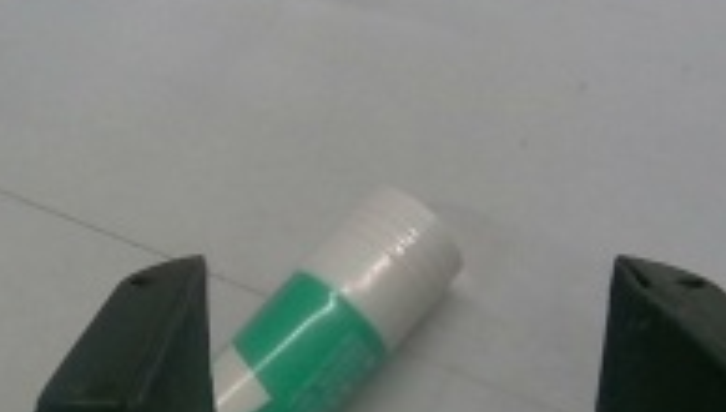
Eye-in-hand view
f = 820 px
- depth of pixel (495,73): 21.2 cm
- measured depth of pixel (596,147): 19.8 cm
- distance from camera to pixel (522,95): 20.7 cm
